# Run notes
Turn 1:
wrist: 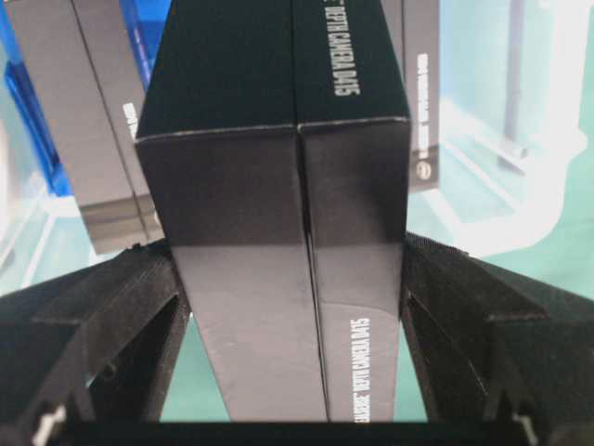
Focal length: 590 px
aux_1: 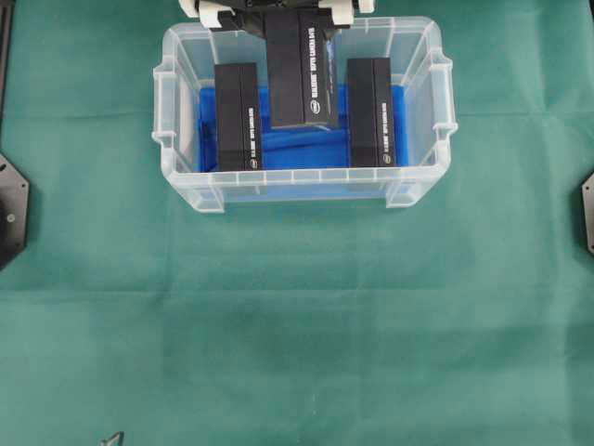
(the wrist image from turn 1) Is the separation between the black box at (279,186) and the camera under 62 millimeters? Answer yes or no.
no

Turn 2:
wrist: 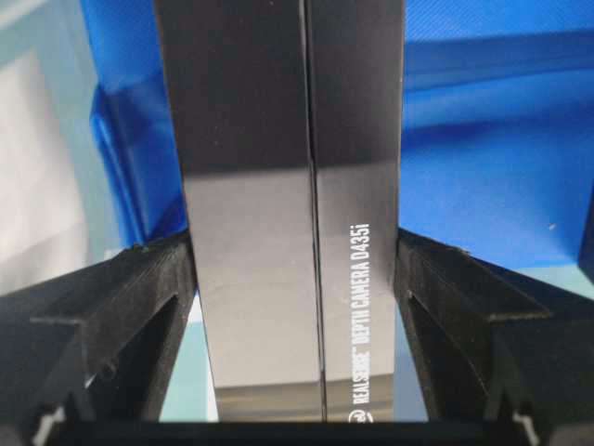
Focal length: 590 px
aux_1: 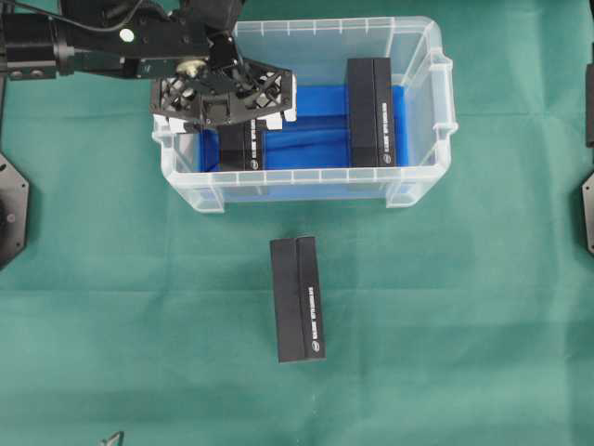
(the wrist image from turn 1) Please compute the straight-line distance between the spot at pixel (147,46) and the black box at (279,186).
285 millimeters

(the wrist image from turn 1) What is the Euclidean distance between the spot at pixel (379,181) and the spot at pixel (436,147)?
238 millimeters

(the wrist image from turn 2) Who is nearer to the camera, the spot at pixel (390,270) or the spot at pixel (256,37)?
the spot at pixel (256,37)

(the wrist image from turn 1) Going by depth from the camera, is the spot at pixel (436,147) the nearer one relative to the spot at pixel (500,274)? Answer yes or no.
no

